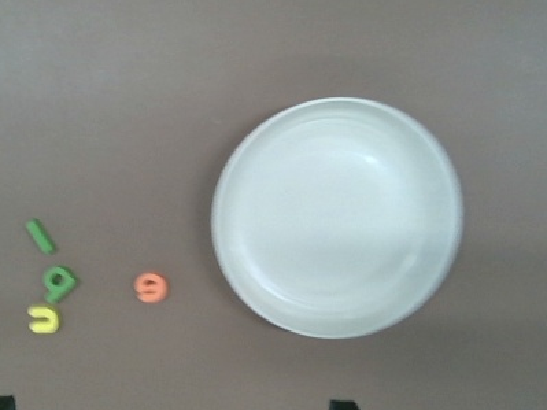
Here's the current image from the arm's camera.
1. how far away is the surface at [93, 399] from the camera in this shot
About 0.47 m.
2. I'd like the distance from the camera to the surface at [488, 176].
I'd estimate 0.47 m.
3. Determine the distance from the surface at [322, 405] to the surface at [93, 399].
It's about 0.21 m.
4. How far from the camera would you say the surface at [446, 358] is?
Its depth is about 0.49 m.
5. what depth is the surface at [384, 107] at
Roughly 0.43 m from the viewpoint.
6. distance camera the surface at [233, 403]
Around 0.48 m.
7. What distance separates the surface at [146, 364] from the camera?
The camera is 0.47 m from the surface at [146, 364].
